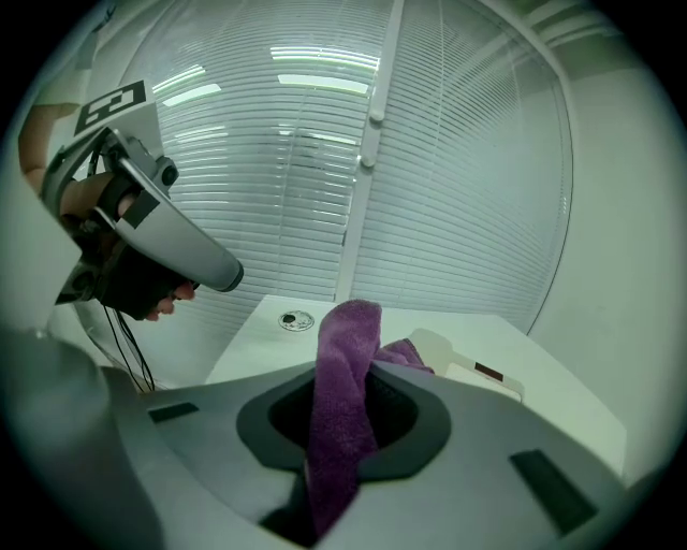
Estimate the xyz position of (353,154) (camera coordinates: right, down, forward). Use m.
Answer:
(0.022, -0.273, 0.315)

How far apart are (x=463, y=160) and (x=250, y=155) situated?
0.55 m

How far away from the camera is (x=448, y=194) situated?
36.7 cm

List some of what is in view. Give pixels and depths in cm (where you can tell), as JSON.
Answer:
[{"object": "telephone", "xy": [478, 370]}, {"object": "cloth", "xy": [344, 399], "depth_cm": 6.5}]

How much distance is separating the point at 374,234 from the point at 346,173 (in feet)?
0.52

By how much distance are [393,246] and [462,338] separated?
295 millimetres

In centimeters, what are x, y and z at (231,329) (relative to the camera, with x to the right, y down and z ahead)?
(-34.4, 16.5, 42.3)

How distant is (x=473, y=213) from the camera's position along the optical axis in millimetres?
386

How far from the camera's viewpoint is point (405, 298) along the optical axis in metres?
0.46

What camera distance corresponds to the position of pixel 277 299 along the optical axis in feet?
1.20

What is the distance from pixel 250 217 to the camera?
34.2 cm

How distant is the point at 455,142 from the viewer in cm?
31.6

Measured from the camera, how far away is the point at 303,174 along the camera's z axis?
0.32m

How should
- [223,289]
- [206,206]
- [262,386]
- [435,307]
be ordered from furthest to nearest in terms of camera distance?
[435,307], [206,206], [223,289], [262,386]

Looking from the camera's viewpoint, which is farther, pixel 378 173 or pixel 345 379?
pixel 378 173

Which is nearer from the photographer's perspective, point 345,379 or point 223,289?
point 345,379

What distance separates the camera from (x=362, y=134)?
0.30 m

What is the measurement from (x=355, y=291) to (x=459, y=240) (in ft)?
1.12
